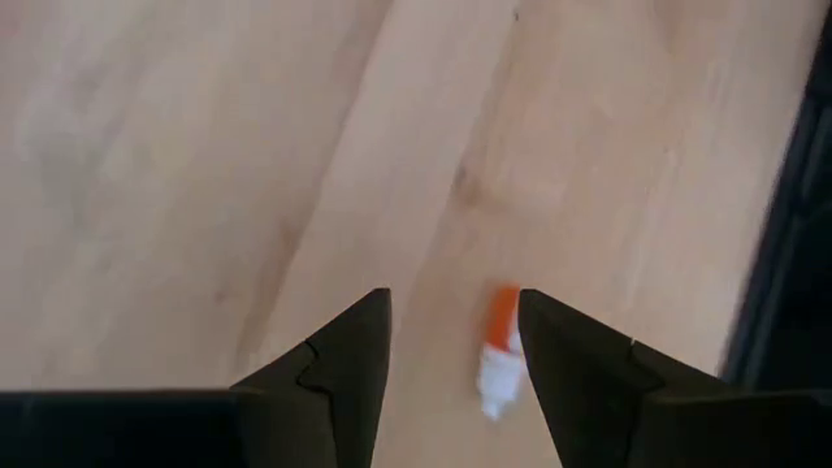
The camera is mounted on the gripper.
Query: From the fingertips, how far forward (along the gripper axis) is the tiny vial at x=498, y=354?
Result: That'd be 1.6 in.
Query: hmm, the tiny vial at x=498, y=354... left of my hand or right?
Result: Right, I think.
